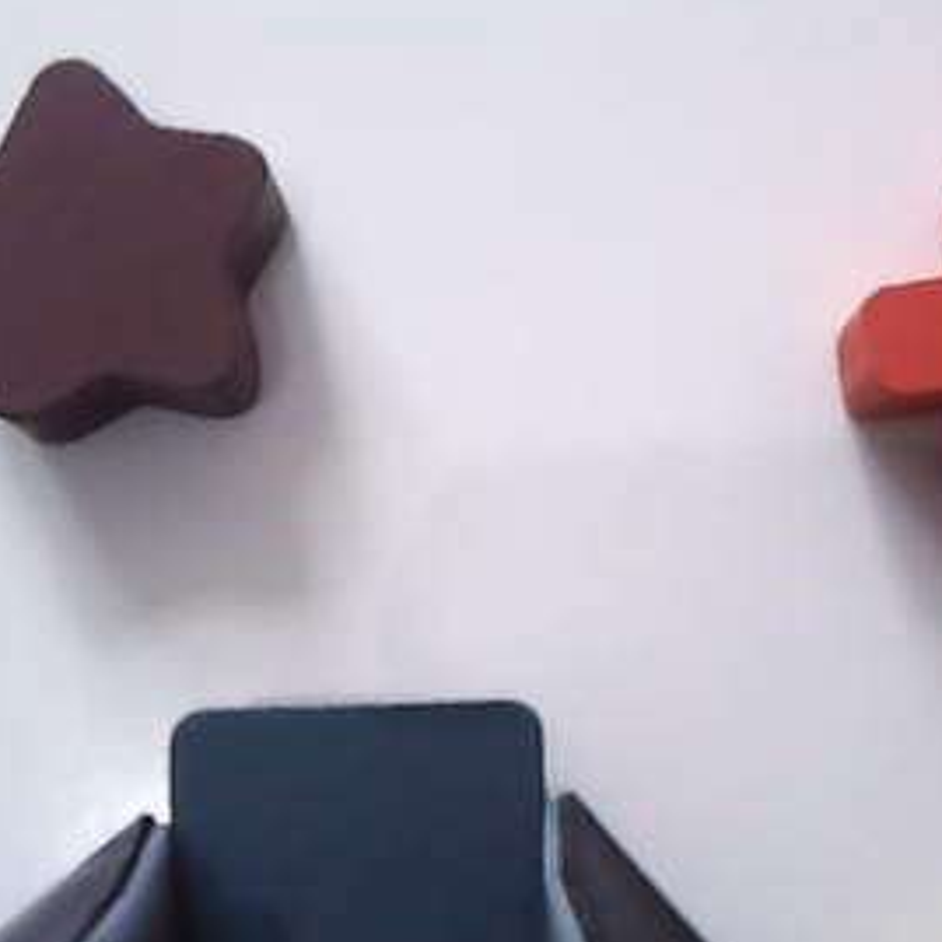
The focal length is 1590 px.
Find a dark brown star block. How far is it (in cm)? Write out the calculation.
Position in the image: (106, 246)
Edges: (29, 88), (190, 411)
Apparent size = sqrt((190 - 29)^2 + (411 - 88)^2) = 361 px
Actual size ≈ 3.2 cm
Distance = focal length * actual size / apparent size = 1590 * 3.2 / 361 = 14.1 cm
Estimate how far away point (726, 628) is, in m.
0.15
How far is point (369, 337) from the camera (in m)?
0.15
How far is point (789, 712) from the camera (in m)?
0.15
